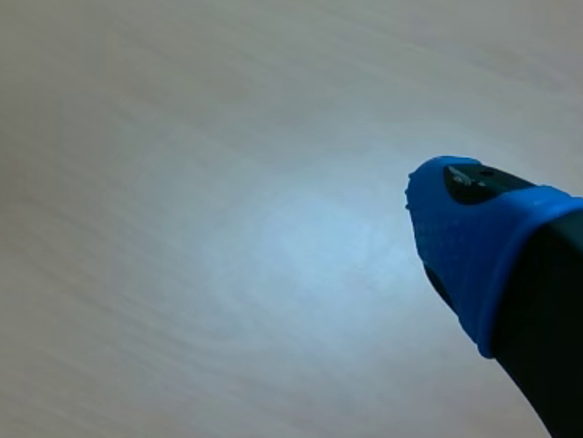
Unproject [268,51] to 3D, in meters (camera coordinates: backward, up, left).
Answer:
(-0.375, 0.104, 0.014)

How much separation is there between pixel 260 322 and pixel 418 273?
9.4 cm

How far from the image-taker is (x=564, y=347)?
0.280ft

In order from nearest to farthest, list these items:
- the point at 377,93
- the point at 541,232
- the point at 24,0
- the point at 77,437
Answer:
1. the point at 541,232
2. the point at 77,437
3. the point at 24,0
4. the point at 377,93

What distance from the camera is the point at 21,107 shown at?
319 mm

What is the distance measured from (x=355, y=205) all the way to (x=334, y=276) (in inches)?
1.74

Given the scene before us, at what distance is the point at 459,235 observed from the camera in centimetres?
10.2

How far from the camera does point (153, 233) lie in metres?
0.32

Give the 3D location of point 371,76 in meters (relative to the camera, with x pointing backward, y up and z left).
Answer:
(-0.390, 0.090, -0.050)

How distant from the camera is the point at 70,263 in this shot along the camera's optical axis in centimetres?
30.0

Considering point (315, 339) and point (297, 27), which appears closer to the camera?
point (315, 339)

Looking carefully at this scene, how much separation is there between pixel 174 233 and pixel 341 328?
99mm

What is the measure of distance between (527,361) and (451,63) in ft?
1.14

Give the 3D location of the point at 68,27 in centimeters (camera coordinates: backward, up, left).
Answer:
(-34.3, 11.2, 13.1)

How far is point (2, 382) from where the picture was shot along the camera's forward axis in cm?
27.4

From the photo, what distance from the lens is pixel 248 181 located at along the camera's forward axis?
0.34 meters

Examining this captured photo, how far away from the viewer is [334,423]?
314 mm

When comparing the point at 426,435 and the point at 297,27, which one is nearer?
the point at 426,435

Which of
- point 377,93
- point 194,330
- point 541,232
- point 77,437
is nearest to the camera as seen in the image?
point 541,232

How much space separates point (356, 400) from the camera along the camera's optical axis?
321 mm

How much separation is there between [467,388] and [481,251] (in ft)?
0.86

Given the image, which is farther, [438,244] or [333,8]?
[333,8]

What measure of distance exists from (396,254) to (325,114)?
9.2 cm
